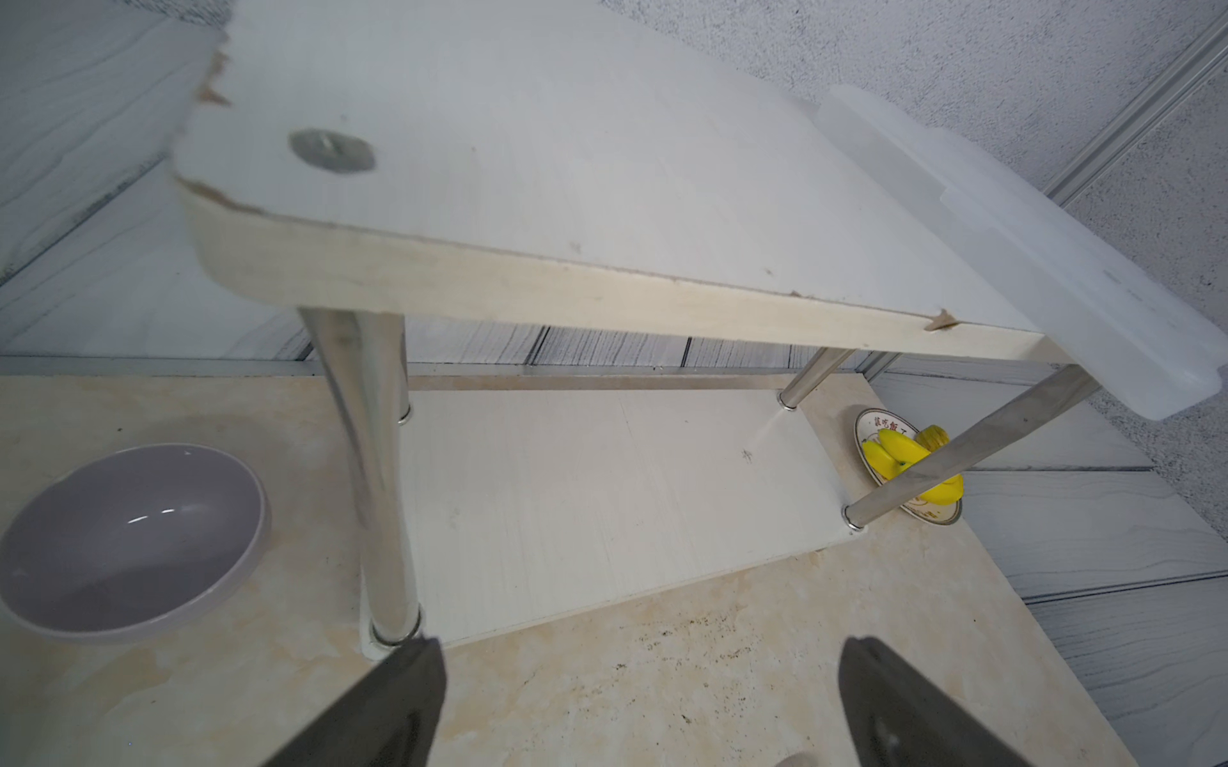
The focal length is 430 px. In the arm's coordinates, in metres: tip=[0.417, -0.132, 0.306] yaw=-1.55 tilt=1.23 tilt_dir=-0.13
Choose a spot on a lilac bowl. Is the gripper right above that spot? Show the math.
Lilac bowl: at (132, 538)
Going straight down, the gripper lands at: (473, 763)
Error right in the picture ≈ -0.241 m
Error up in the picture ≈ 0.102 m
Picture right, in the arm's axes = (cos(yaw), sin(yaw)) = (cos(-1.55), sin(-1.55)) = (0.021, -1.000)
Picture up, in the arm's axes = (-sin(yaw), cos(yaw)) = (1.000, 0.021)
Move = error right × picture right + error up × picture up = -0.241 × (0.021, -1.000) + 0.102 × (1.000, 0.021) = (0.097, 0.243) m
Target = tip + move = (0.417, -0.132) + (0.097, 0.243) = (0.514, 0.111) m
Length of the move = √(0.097² + 0.243²) = 0.262 m
Lined up (within 0.02 m)? 0.262 ≥ 0.02, so no
